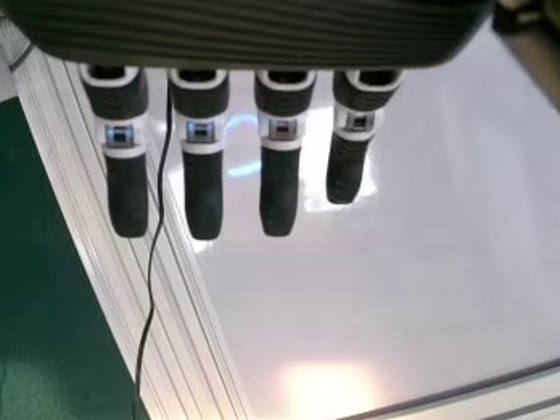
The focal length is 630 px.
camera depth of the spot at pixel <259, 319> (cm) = 60.1
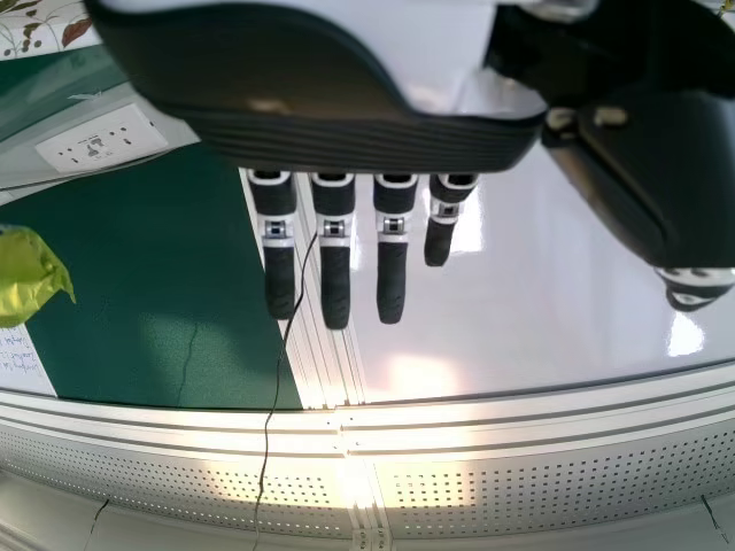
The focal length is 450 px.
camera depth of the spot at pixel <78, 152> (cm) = 50.5
